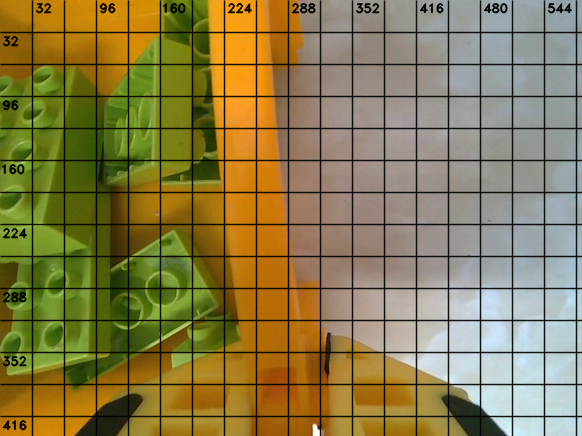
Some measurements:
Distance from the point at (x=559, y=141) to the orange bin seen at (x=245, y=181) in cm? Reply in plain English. The direct distance between the orange bin seen at (x=245, y=181) and the point at (x=559, y=141) works out to 12.4 centimeters.
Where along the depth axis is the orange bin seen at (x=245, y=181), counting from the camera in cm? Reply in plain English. In camera coordinates, the orange bin seen at (x=245, y=181) has a depth of 5.6 centimeters.
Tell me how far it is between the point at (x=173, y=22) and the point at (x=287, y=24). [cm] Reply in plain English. The actual distance between the point at (x=173, y=22) and the point at (x=287, y=24) is close to 3.9 centimeters.
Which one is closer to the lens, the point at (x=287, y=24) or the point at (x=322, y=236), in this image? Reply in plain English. Depth-wise, of the point at (x=287, y=24) and the point at (x=322, y=236), the nearer is the point at (x=287, y=24).
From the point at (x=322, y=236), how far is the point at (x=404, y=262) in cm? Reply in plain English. The point at (x=404, y=262) lies at a distance from the point at (x=322, y=236) of about 3.2 centimeters.
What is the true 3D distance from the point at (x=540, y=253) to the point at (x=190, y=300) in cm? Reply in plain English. The distance of the point at (x=540, y=253) from the point at (x=190, y=300) is about 12.4 centimeters.
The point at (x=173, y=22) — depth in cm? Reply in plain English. The estimated depth of the point at (x=173, y=22) from the camera is 12.0 centimeters.
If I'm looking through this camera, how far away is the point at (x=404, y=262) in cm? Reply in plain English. The z-distance from the camera to the point at (x=404, y=262) is 13.2 centimeters.
